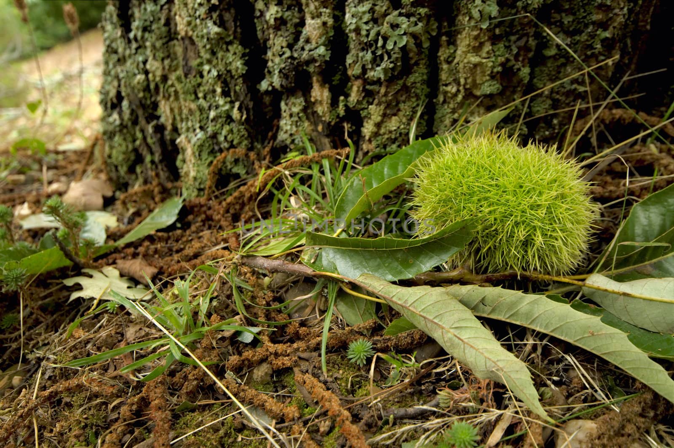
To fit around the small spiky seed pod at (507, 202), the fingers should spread 88 millimeters.
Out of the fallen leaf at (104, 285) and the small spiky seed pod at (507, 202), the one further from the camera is the fallen leaf.
